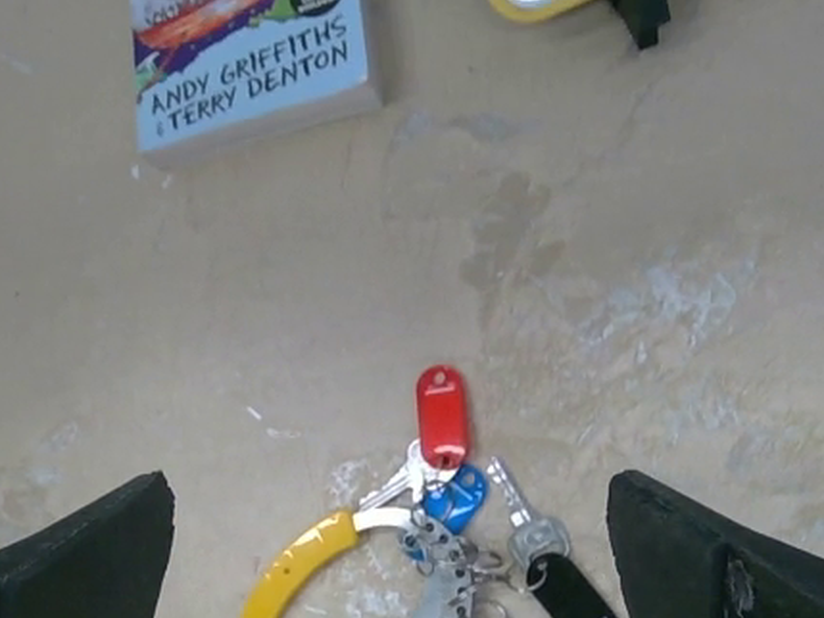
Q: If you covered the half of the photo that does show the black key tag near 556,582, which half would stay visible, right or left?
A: left
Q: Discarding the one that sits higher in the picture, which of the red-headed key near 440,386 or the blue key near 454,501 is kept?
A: the blue key
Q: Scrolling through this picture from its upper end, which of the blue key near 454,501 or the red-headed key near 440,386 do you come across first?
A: the red-headed key
